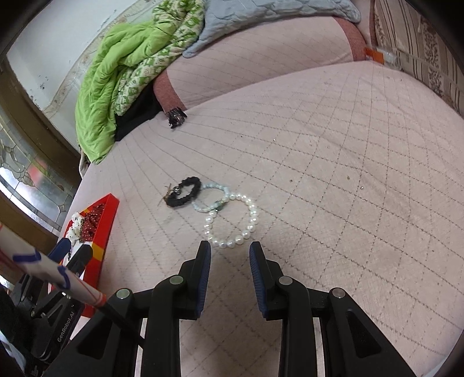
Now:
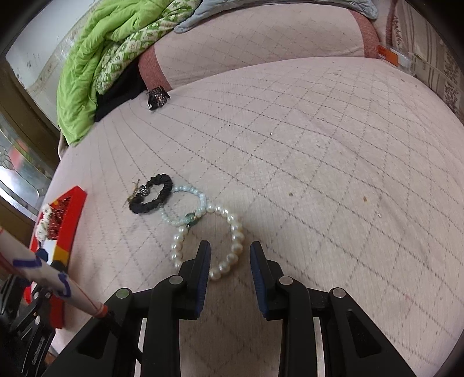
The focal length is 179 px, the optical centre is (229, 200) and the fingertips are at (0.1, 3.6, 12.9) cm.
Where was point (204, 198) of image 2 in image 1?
[227, 190]
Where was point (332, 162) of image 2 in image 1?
[321, 155]
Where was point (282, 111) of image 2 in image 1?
[282, 122]
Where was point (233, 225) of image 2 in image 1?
[250, 205]
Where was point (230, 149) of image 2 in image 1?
[243, 154]
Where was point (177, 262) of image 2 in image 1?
[209, 236]
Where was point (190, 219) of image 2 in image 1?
[218, 204]
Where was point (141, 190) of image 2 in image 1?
[174, 190]
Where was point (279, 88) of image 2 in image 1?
[279, 102]
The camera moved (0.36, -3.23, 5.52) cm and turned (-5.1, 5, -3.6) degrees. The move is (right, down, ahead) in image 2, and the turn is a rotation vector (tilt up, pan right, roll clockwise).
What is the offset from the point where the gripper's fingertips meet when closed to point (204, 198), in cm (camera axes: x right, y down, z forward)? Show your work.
In image 1: (227, 190)
Lens distortion: small
Corrected for the turn = (227, 190) rotated by (5.1, -5, 3.6) degrees = (212, 173)
Shift in y = 173 - 198 = -25 px
Pixels from centre = 173 - 200 = -27 px
Depth = (focal length × move down - pixels from centre × move ahead) / shift = (179 × (-3.23) - (-27) × 5.52) / (-25) = (-578.17 - (-149.04)) / (-25) = -429.13 / (-25) = 17.2 cm
Right of the camera = (x - centre x) × depth / focal length = (204 - 229) × 17.2 / 179 = -2.4 cm
Down from the camera = (y - centre y) × depth / focal length = (198 - 200) × 17.2 / 179 = -0.2 cm
From the fingertips = (right, down, depth) - fingertips = (-2.4, -0.2, 17.2) - (0.1, 3.6, 12.9) = (-2.5, -3.8, 4.3) cm
Is that point where the fingertips would close? no
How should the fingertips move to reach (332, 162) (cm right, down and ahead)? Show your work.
In image 1: (321, 155)
Lens distortion: large, but it mostly cancels out here
Corrected for the turn = (321, 155) rotated by (5.1, -5, 3.6) degrees = (307, 145)
Shift in x = 307 - 332 = -25 px
Pixels from centre = 307 - 229 = 78 px
Depth = (focal length × move right - pixels from centre × move ahead) / shift = (179 × 0.36 - 78 × 5.52) / (-25) = (64.44 - 430.56) / (-25) = -366.12 / (-25) = 14.6 cm
Right of the camera ≈ 9.7 cm
Down from the camera ≈ -3.6 cm
From the fingertips = (right, down, depth) - fingertips = (9.7, -3.6, 14.6) - (0.1, 3.6, 12.9) = (9.6, -7.2, 1.7) cm
Is that point where the fingertips would close? no
